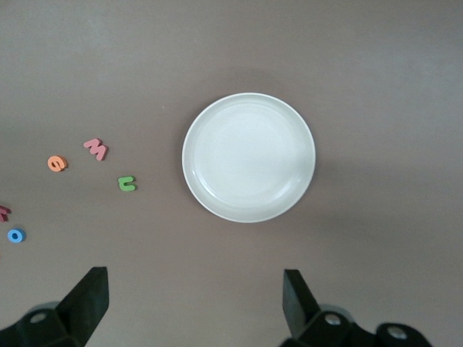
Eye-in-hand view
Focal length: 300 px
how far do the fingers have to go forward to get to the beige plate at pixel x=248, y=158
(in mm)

309 mm

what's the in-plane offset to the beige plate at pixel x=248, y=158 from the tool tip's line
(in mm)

right 61 mm, up 37 mm

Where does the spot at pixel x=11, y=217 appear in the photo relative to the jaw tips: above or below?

above

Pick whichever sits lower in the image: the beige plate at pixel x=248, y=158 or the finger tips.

the finger tips

